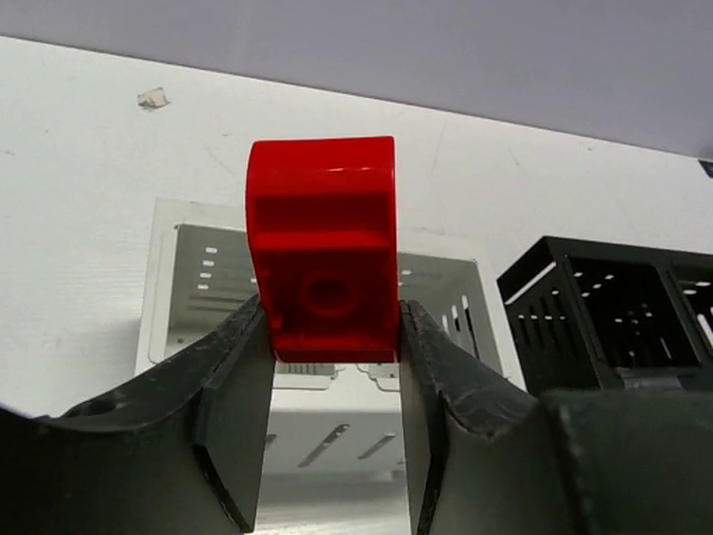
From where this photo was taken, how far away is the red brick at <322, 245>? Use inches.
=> 4.7
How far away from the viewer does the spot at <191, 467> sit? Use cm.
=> 7.3
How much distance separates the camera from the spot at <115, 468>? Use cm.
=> 5.2
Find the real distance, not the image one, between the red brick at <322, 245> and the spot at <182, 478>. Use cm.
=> 6.0
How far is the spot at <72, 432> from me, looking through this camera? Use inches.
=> 1.7
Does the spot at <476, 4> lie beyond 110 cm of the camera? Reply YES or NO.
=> NO
